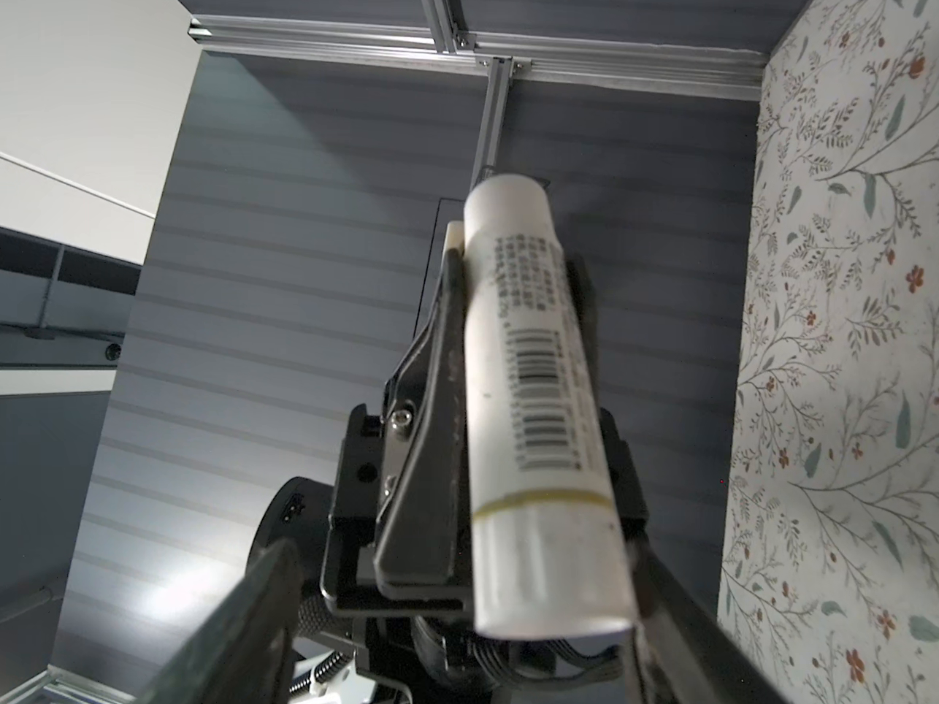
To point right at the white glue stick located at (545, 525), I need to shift 1.4 centimetres right and 2.3 centimetres up.
